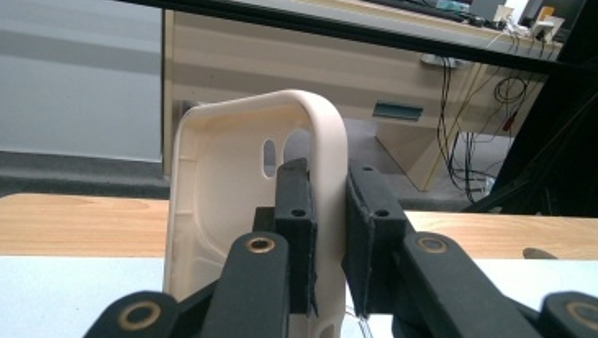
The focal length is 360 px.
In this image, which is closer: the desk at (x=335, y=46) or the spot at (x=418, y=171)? The desk at (x=335, y=46) is closest.
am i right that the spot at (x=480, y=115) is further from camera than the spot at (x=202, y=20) yes
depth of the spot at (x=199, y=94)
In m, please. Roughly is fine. It's about 1.3m away.
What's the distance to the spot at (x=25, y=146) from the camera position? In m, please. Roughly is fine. Depth: 1.2m.
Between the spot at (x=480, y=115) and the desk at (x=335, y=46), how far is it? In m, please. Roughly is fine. My estimate is 0.8m.
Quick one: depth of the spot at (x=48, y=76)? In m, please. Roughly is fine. The depth is 1.1m.
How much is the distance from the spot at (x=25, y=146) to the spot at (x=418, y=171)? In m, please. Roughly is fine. Around 1.6m, point to point.
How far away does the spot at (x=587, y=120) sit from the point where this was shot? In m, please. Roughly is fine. Somewhere near 1.2m.
